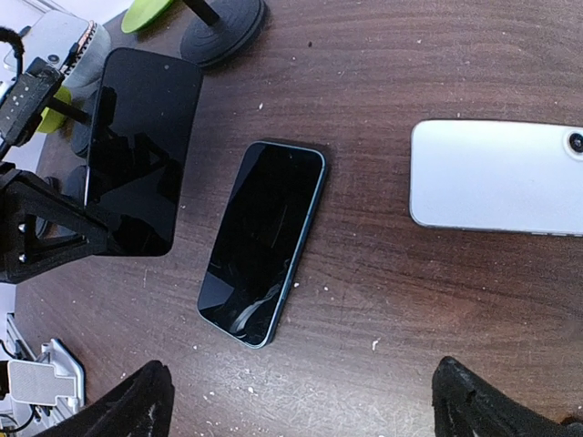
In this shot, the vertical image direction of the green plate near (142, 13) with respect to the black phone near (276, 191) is up.
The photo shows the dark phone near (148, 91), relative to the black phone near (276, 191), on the left.
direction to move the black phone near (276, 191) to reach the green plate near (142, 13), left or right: left
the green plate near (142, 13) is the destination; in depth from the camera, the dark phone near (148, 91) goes farther
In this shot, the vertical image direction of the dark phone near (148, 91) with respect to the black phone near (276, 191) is up.
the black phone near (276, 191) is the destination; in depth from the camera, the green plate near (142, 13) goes closer
